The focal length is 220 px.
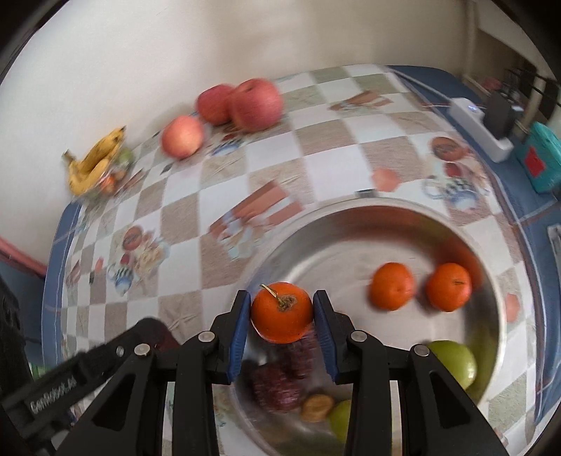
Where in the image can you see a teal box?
(541,161)

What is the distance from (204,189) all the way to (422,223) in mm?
231

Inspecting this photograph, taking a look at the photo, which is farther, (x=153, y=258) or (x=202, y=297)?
(x=153, y=258)

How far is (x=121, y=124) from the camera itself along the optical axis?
0.329 metres

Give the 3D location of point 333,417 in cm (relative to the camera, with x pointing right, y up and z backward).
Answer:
(3.7, -12.1, -10.7)

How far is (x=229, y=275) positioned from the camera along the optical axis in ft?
0.646

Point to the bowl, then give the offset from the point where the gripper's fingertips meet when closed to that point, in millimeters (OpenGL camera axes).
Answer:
(350, 224), offset (56, 49, -36)

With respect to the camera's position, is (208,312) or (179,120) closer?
(208,312)

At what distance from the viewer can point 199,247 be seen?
0.217 m

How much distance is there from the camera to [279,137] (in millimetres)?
247

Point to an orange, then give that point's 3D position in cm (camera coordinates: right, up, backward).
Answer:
[281, 312], at (0.1, -3.6, -10.6)

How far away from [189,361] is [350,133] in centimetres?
25.0

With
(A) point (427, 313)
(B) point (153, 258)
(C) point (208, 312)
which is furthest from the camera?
(B) point (153, 258)

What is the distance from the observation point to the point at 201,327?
0.603ft

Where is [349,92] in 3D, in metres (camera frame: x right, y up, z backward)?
(0.108, 0.229, -0.263)

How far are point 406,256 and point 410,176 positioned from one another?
0.083 metres

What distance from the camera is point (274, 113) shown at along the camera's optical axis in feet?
0.792

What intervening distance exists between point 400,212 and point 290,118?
7.99 inches

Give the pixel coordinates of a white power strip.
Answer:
(480, 122)

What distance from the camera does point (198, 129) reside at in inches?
10.60

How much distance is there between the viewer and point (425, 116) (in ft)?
0.663
